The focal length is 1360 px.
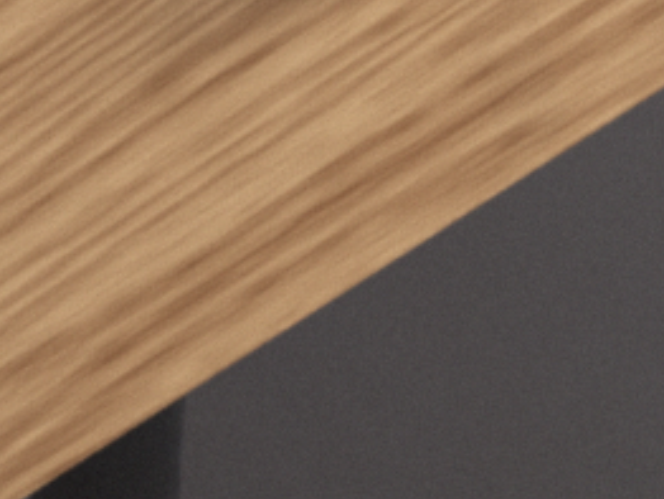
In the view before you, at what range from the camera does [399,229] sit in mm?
378

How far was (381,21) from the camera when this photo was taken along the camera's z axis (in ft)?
1.169

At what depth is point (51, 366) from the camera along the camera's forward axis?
38.5cm

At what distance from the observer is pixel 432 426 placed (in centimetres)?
138.0

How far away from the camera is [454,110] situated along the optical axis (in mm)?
367

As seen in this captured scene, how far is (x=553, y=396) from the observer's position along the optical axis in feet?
4.520

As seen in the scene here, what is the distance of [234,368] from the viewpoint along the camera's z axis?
1.340 metres

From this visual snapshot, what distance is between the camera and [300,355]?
4.399 feet
